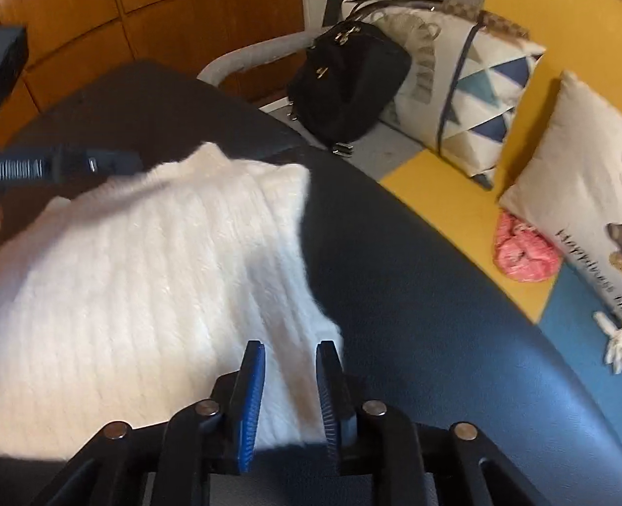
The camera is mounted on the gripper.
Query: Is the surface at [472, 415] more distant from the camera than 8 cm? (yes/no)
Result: Yes
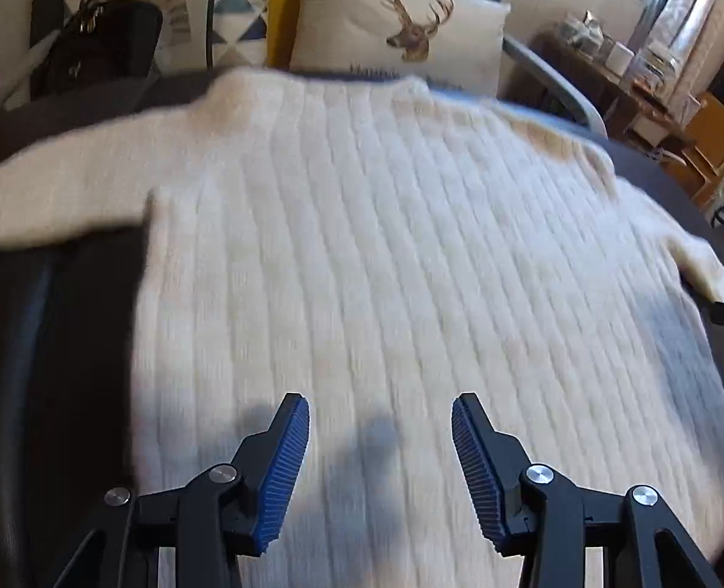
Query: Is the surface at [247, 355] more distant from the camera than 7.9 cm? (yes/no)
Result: Yes
